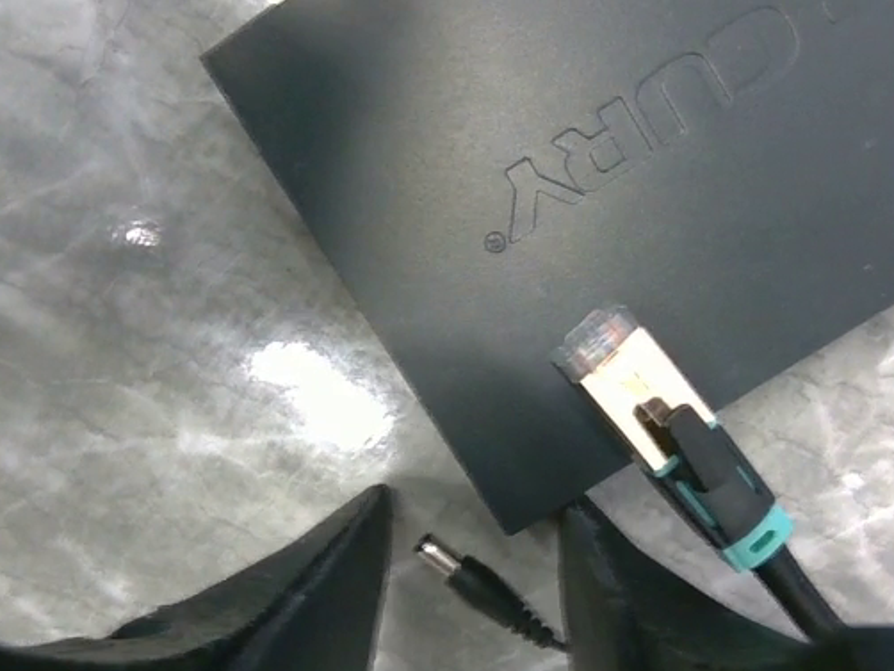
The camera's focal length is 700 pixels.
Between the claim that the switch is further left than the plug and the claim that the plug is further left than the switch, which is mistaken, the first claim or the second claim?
the first claim
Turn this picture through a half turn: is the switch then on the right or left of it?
left
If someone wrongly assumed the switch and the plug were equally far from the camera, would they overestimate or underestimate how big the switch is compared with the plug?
overestimate
